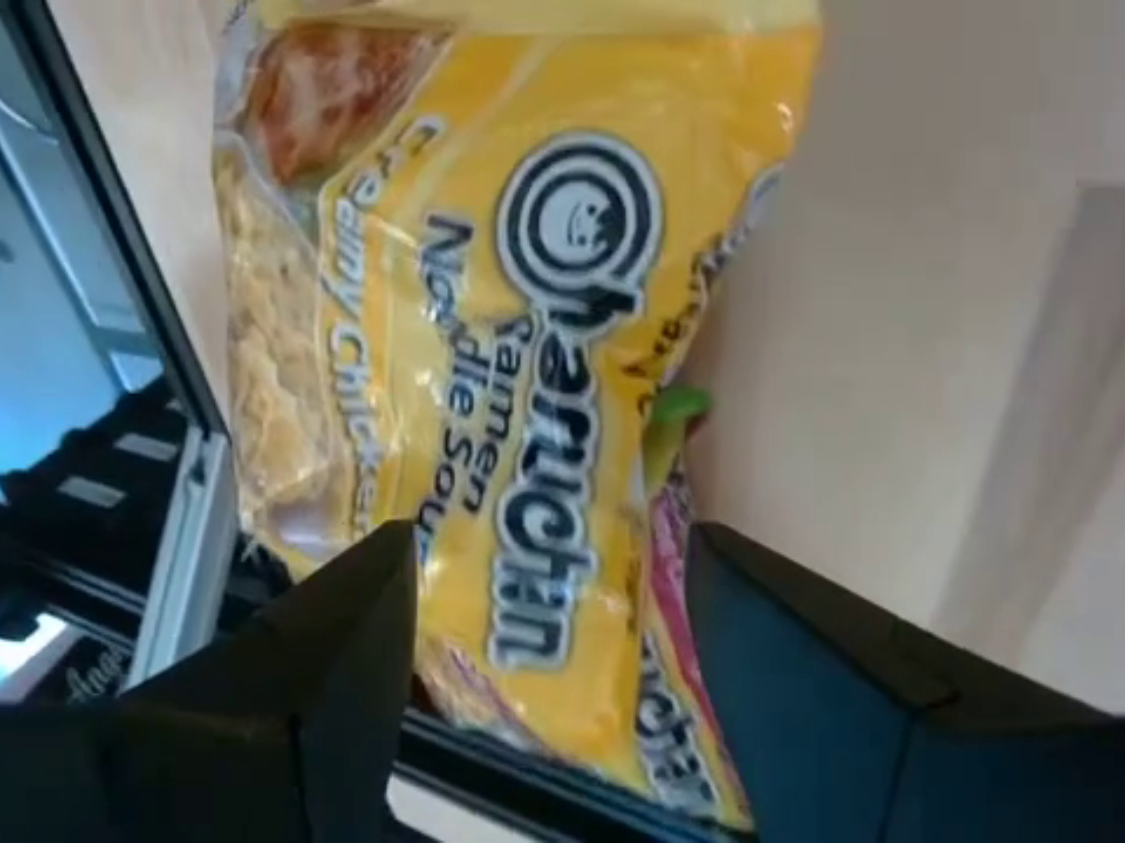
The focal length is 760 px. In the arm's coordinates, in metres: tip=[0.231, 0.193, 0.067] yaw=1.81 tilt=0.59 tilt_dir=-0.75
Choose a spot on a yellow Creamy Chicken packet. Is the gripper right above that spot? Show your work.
Yellow Creamy Chicken packet: at (493, 183)
Going straight down, the gripper lands at: (596, 496)
Gap right in the image ≈ -0.025 m
Gap up in the image ≈ 0.042 m
Image right, in the arm's axes = (cos(yaw), sin(yaw)) = (cos(1.81), sin(1.81)) = (-0.237, 0.972)
Image up, in the arm's axes = (-sin(yaw), cos(yaw)) = (-0.972, -0.237)
Move = gap right × image right + gap up × image up = -0.025 × (-0.237, 0.972) + 0.042 × (-0.972, -0.237) = (-0.035, -0.034) m
Goal = tip + move = (0.231, 0.193) + (-0.035, -0.034) = (0.196, 0.159) m
Distance to move = √((-0.035)² + (-0.034)²) = 0.049 m
Lined up (within 0.02 m)? 0.049 ≥ 0.02, so no
